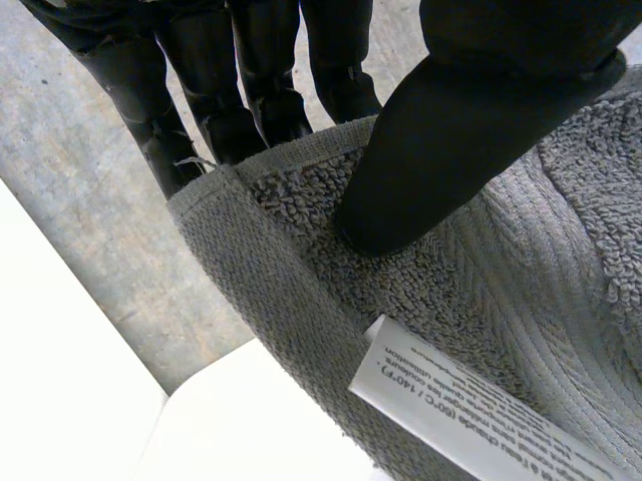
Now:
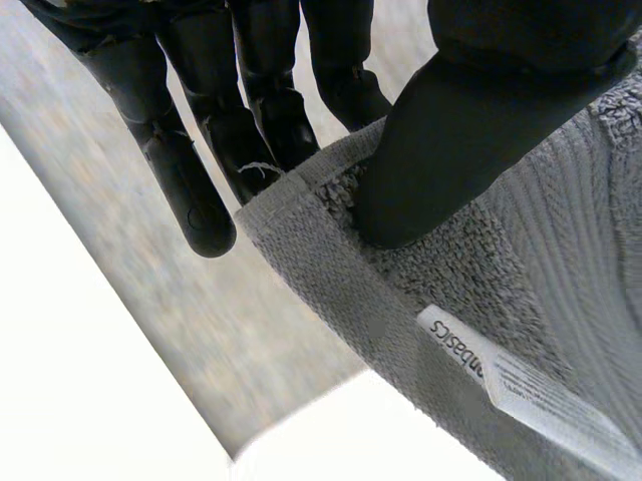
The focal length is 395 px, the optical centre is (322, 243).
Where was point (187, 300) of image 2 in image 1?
[111, 217]
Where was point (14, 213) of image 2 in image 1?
out of view
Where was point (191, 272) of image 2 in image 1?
[114, 184]
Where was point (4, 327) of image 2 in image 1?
out of view
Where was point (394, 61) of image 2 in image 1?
out of view
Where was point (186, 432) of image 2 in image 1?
[108, 364]
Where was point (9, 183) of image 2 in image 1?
out of view
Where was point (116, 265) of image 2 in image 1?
[22, 173]
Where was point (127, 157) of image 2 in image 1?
[26, 37]
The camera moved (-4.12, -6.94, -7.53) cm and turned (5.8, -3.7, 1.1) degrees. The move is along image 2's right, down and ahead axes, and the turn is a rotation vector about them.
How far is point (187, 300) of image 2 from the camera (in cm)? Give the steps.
Match in image 1: (111, 217)
Lens distortion: small
With the camera's turn undone = (111, 217) rotated by (-5.8, 3.7, -1.1) degrees = (143, 261)
Parallax in x = 143 - 187 = -44 px
Pixels from centre = 143 - 322 = -179 px
Depth = (focal length * move right - pixels from centre * move ahead) / parallax = (395 * (-4.12) - (-179) * (-7.53)) / (-44) = (-1627.4 - 1347.87) / (-44) = -2975.27 / (-44) = 67.6 cm
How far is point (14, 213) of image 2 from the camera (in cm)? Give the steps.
Match in image 1: out of view, so can't triangulate
Depth ~ 55.0 cm
